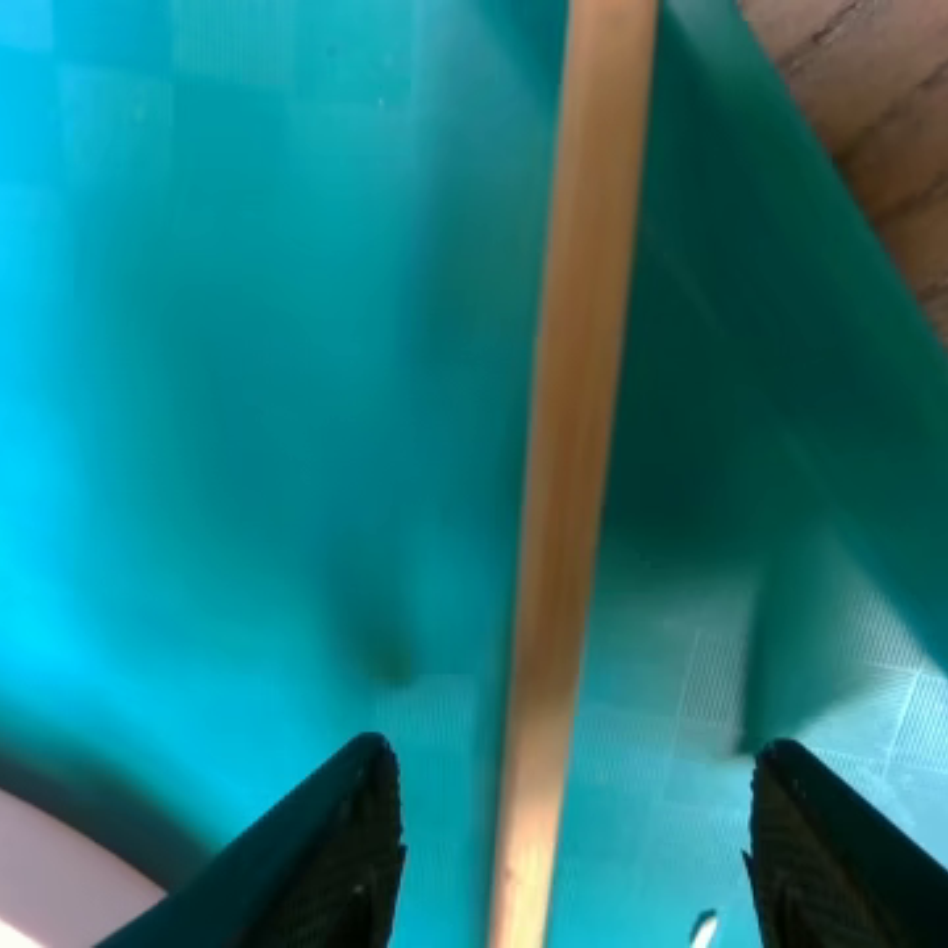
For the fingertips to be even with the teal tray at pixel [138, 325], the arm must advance 2.1 centimeters.
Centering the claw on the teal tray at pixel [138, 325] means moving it 4.9 centimeters to the left and 4.6 centimeters up.
